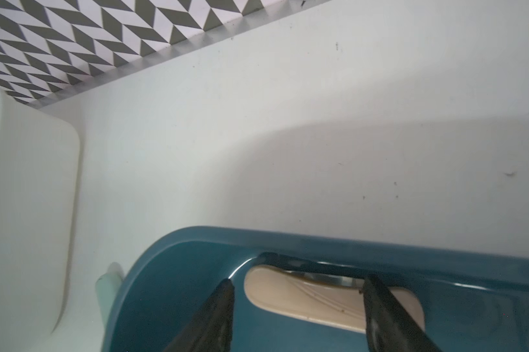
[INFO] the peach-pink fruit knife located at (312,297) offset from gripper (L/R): Right by 12 mm
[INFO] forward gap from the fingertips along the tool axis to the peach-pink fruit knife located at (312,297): 6 mm
